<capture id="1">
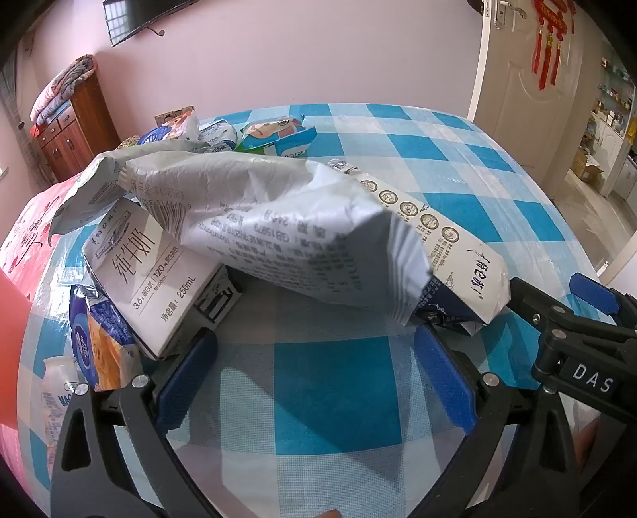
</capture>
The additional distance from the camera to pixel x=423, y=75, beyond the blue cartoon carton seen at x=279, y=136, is 728 millimetres.
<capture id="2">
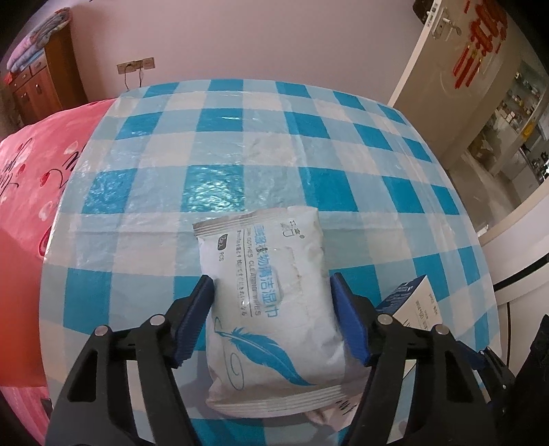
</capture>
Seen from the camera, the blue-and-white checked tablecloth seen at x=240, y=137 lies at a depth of 226 millimetres.
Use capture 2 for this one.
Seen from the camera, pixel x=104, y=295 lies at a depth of 122 millimetres.
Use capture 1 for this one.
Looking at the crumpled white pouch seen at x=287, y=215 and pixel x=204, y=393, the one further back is pixel x=204, y=393.
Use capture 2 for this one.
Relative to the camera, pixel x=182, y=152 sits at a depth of 202 millimetres.
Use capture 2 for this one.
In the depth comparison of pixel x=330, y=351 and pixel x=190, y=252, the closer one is pixel x=330, y=351.
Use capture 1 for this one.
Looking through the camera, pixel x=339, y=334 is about 116 millimetres away.
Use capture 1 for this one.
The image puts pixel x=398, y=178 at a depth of 191 millimetres.
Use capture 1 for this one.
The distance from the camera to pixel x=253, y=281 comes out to 135 millimetres.
